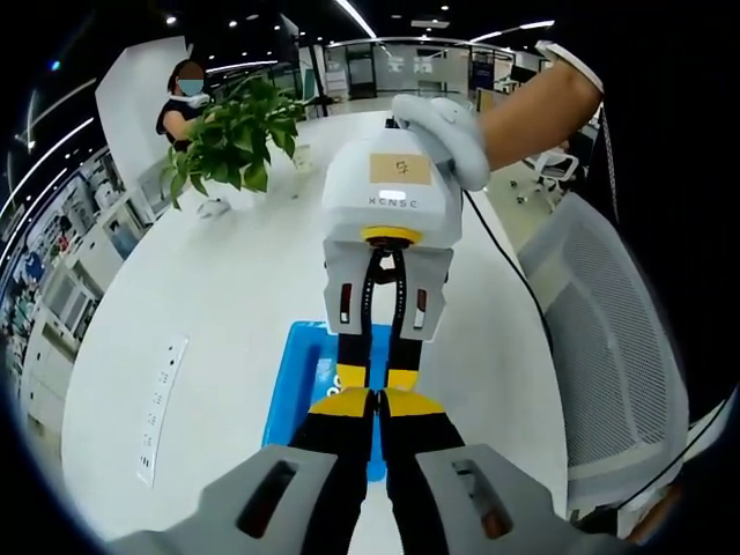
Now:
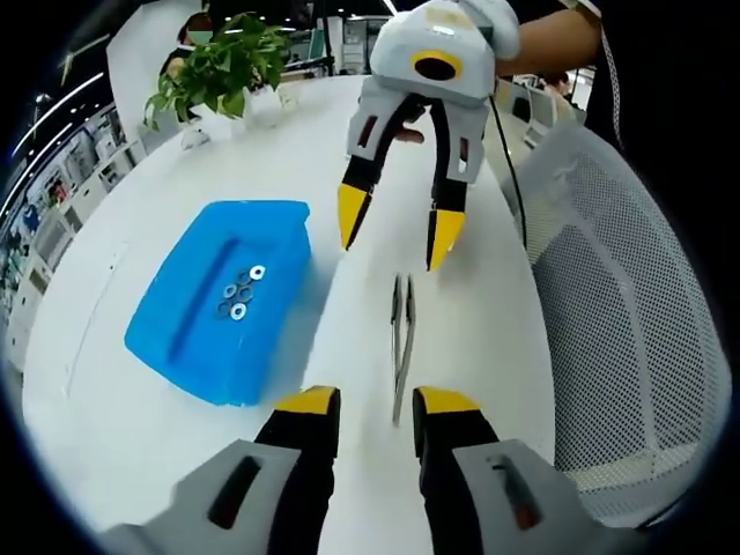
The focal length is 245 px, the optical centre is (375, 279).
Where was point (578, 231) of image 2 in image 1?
[576, 288]
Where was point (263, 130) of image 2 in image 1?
[283, 199]
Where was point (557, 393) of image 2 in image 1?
[566, 410]
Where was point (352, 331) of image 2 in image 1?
hidden
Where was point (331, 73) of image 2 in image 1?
[325, 112]
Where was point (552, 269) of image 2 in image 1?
[556, 316]
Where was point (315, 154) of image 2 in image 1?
hidden
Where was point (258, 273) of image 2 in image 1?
hidden
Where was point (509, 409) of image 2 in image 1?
[534, 430]
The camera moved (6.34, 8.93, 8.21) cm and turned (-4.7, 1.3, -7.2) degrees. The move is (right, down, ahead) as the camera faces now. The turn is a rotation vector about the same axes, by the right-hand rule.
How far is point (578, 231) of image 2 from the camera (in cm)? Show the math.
Same point in image 1: (576, 288)
Lens distortion: too large to triangulate
Depth ~ 21.8 cm
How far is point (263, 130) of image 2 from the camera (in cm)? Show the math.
Same point in image 1: (283, 199)
Lens distortion: too large to triangulate
Depth ~ 48.3 cm
